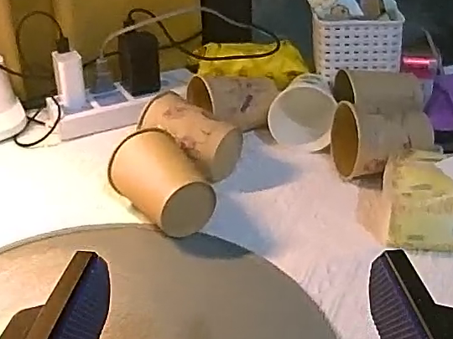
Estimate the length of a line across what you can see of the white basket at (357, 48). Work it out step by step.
Physical size ≈ 9.9 cm
Edge pixels: (313, 48), (401, 48)
Size in pixels = 401 - 313 = 88 px
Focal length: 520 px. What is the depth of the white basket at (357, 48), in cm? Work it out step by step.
Depth = focal length · physical size / size in pixels = 520 · 9.9 / 88 = 58.5 cm
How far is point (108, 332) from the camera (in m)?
0.31
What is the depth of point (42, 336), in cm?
8.3
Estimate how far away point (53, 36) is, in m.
0.59
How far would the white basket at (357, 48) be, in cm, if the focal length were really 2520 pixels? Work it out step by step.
Depth = focal length · physical size / size in pixels = 2520 · 9.9 / 88 = 283.5 cm
